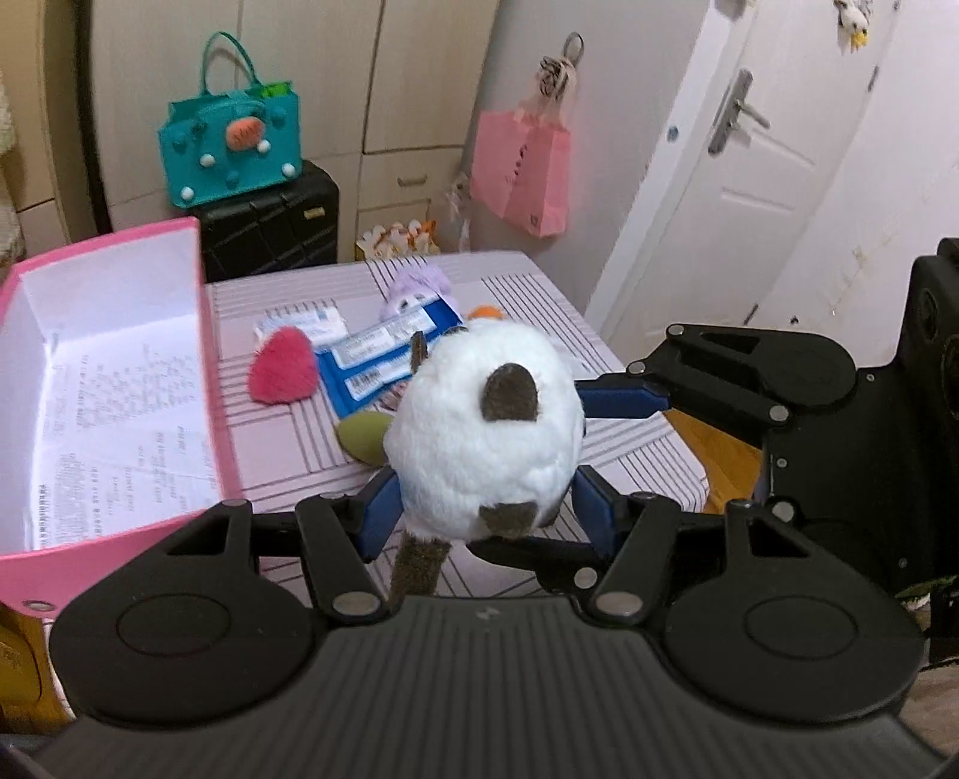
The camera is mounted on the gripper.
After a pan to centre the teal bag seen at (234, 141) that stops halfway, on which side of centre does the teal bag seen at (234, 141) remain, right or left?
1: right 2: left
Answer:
2
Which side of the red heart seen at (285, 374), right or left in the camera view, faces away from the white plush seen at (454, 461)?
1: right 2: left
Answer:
2
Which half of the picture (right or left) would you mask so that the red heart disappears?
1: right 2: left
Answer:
2
